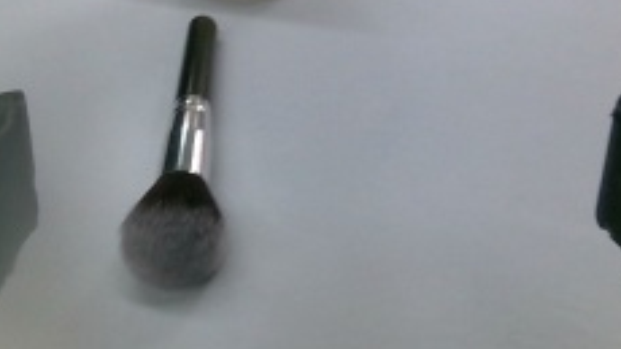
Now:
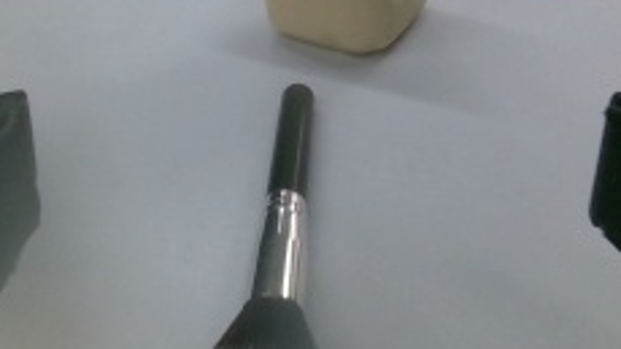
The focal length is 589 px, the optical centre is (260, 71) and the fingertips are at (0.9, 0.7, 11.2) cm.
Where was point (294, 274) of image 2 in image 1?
[200, 159]
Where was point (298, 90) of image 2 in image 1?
[202, 22]
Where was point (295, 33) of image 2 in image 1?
out of view
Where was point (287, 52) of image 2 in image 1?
out of view
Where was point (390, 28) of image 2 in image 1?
out of view
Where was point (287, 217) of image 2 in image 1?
[193, 115]
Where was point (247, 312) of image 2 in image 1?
[158, 184]
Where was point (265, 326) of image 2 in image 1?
[173, 187]
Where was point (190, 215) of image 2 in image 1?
[105, 128]
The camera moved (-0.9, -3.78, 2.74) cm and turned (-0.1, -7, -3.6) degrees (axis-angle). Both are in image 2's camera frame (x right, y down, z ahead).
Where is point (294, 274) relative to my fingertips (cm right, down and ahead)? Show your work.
Match in image 1: (200, 159)
Lens distortion: small
Without the rotation = (200, 159) rotated by (0.1, 7, 3.6) degrees = (267, 156)
Parallax in y = 156 - 274 = -118 px
Pixels from centre = 156 - 71 = 85 px
Depth = (focal length · move down - pixels from centre · move ahead) / parallax = (589 · (-3.78) - 85 · 2.74) / (-118) = (-2226.42 - 232.9) / (-118) = -2459.32 / (-118) = 20.8 cm
Right of the camera = (x - centre x) · depth / focal length = (294 - 260) · 20.8 / 589 = 1.2 cm
Down from the camera = (y - centre y) · depth / focal length = (274 - 71) · 20.8 / 589 = 7.2 cm
Offset = (right, down, depth) - fingertips = (1.2, 7.2, 20.8) - (0.9, 0.7, 11.2) = (0.3, 6.5, 9.6) cm
Is that point where the fingertips would close? no
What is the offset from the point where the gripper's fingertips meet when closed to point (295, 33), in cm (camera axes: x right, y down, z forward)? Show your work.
Match in image 1: out of view, so can't triangulate
Estimated depth ≈ 34.5 cm
Right of the camera = (x - centre x) · depth / focal length = (295 - 260) · 34.5 / 589 = 2.1 cm
Down from the camera = (y - centre y) · depth / focal length = (33 - 71) · 34.5 / 589 = -2.2 cm
Offset = (right, down, depth) - fingertips = (2.1, -2.2, 34.5) - (0.9, 0.7, 11.2) = (1.2, -2.9, 23.3) cm
Is that point where the fingertips would close? no
